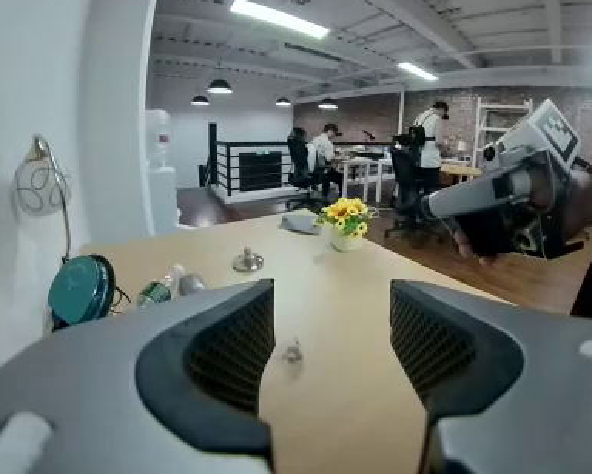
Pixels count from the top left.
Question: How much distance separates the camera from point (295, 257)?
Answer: 79 cm

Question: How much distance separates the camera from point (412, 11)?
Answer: 160 cm

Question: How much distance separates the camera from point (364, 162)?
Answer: 345 cm

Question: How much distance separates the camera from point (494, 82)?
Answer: 272 cm

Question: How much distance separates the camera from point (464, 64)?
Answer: 270 cm

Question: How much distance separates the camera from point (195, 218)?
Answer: 307 cm

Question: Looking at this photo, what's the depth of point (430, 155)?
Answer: 218 cm

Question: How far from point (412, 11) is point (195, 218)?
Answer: 377 cm

